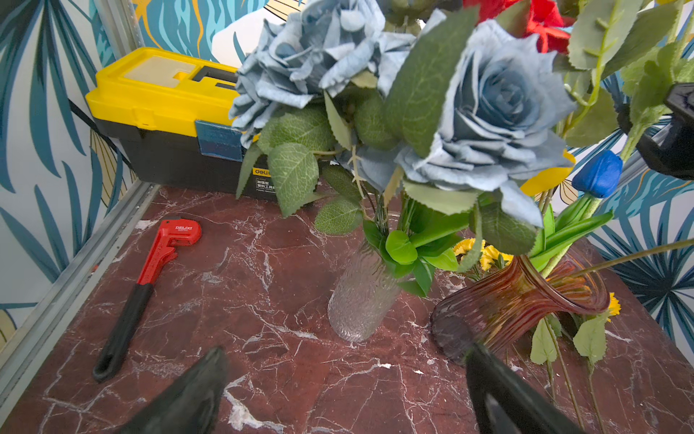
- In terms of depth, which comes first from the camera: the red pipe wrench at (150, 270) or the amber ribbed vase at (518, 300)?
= amber ribbed vase
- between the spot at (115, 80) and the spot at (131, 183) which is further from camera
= spot at (131, 183)
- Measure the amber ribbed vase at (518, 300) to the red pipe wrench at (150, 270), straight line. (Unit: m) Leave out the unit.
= 0.492
